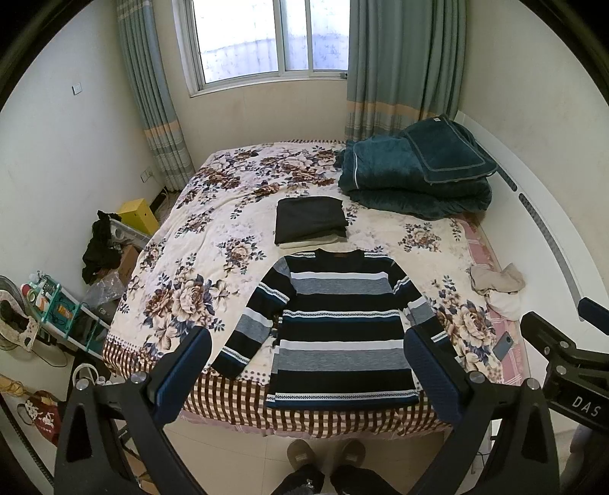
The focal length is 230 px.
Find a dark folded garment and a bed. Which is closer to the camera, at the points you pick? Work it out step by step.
Dark folded garment: at (310, 221), depth ≈ 89.4 cm
Bed: at (213, 213), depth ≈ 103.9 cm
Comparison: 89.4 < 103.9
Closer: dark folded garment
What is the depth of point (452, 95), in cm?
105.1
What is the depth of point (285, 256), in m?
0.84
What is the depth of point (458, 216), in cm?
95.8
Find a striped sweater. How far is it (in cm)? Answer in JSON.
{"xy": [343, 335], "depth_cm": 65.1}
